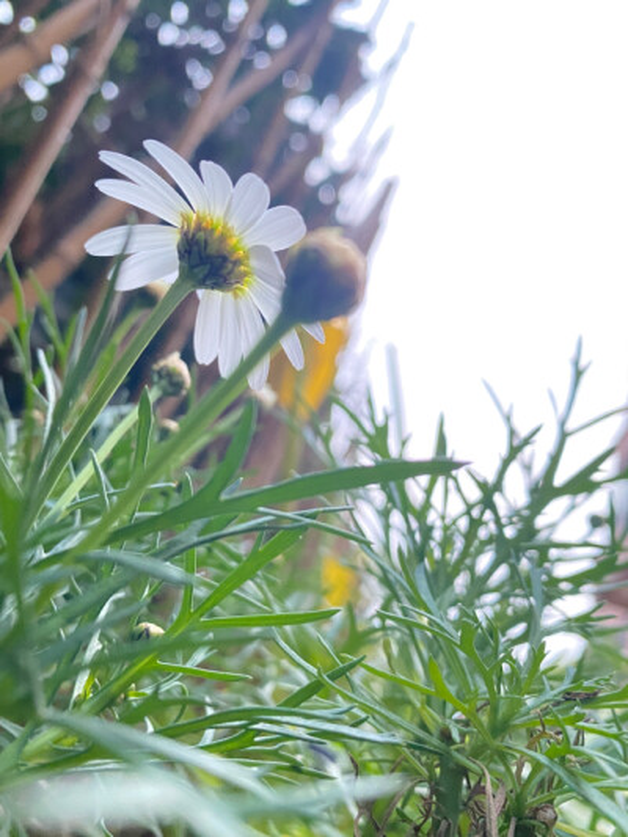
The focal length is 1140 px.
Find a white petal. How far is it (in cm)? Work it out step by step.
Location: (251, 338)
Edge pixels: (245, 297), (259, 388)
Span in the image = √((259 - 245)² + (388 - 297)²) = 92 px
Actual span ≈ 1.5 cm
Distance = focal length × actual span / span in the image = 1140 × 1.5 / 92 = 18.6 cm
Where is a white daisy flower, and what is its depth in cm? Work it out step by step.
Location: (208, 250)
Edge pixels: (113, 153), (302, 366)
Span in the image = √((302 - 113)² + (366 - 153)²) = 285 px
Actual span ≈ 4.3 cm
Distance = focal length × actual span / span in the image = 1140 × 4.3 / 285 = 17.2 cm
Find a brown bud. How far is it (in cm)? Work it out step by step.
Location: (324, 277)
Edge pixels: (302, 321), (343, 236)
Span in the image = √((343 - 302)² + (321 - 236)²) = 94 px
Actual span ≈ 1.1 cm
Distance = focal length × actual span / span in the image = 1140 × 1.1 / 94 = 13.3 cm
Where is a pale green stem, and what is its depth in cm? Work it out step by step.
Location: (138, 487)
Edge pixels: (32, 757), (280, 314)
Span in the image = √((280 - 32)² + (757 - 314)²) = 508 px
Actual span ≈ 5.9 cm
Distance = focal length × actual span / span in the image = 1140 × 5.9 / 508 = 13.2 cm
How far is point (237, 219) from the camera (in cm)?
17.2
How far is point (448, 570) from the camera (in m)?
0.224
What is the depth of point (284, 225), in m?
0.172
